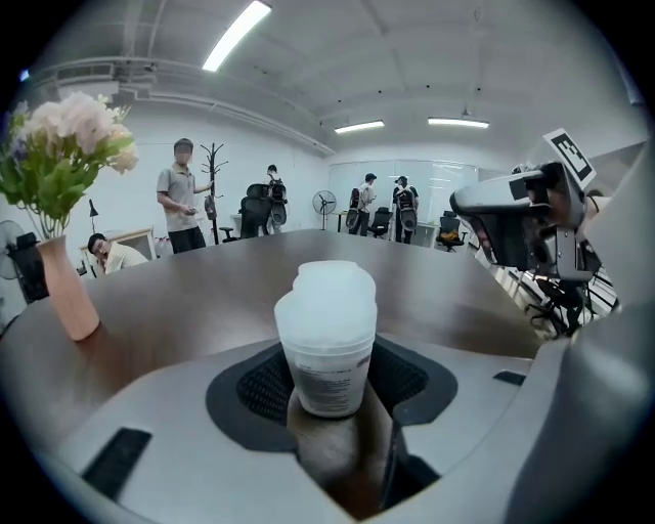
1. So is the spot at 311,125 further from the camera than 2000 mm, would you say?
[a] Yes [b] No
[a] Yes
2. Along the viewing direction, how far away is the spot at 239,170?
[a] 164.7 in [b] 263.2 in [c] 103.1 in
[c] 103.1 in
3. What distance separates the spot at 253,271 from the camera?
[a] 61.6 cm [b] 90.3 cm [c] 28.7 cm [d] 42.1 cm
[c] 28.7 cm
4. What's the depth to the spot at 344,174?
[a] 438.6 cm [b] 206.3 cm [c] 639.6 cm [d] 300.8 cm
[a] 438.6 cm
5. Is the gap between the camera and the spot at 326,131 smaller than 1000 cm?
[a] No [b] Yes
[b] Yes
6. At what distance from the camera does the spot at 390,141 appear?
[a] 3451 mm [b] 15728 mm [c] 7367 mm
[a] 3451 mm
